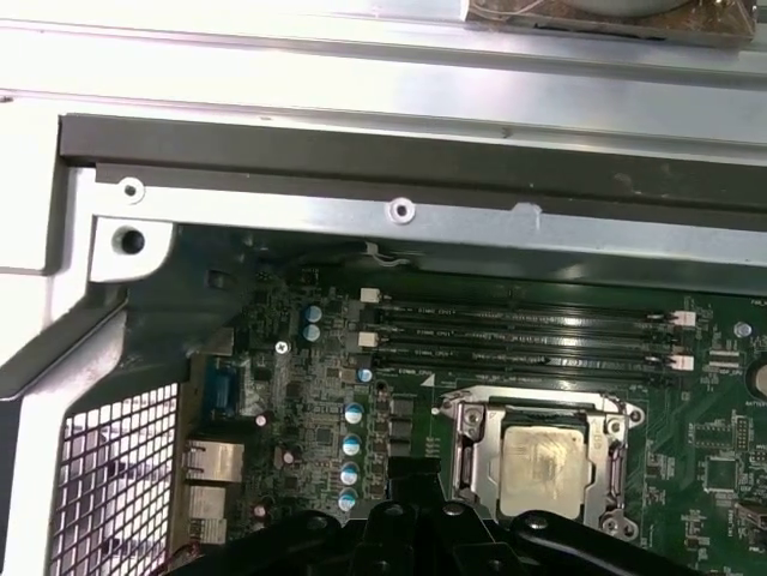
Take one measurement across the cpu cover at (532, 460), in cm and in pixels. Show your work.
Real size: about 8.2 cm
Opposite edges: (454, 455), (625, 467)
Size in the image = sqrt((625 - 454)^2 + (467 - 455)^2) = 171 px
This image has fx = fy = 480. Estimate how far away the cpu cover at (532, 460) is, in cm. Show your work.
Depth = focal length * real size / size in the image = 480 * 8.2 / 171 = 23.0 cm
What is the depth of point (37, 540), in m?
0.10
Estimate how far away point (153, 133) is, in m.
0.09
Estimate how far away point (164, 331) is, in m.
0.13
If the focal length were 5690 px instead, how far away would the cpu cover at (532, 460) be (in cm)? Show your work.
Depth = focal length * real size / size in the image = 5690 * 8.2 / 171 = 272.9 cm
